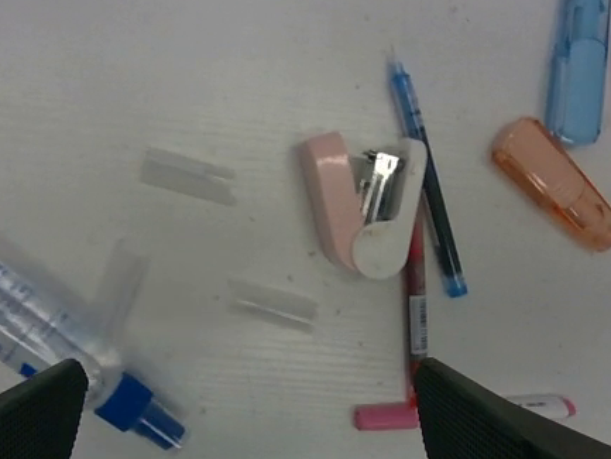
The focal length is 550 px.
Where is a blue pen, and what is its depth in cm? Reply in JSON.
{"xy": [402, 88], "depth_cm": 25.5}
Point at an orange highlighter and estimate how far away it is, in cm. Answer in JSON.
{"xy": [528, 154], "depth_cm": 26.4}
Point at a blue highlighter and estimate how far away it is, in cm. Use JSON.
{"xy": [576, 95], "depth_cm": 26.4}
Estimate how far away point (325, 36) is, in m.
0.250
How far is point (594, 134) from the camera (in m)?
0.269
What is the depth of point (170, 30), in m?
0.238
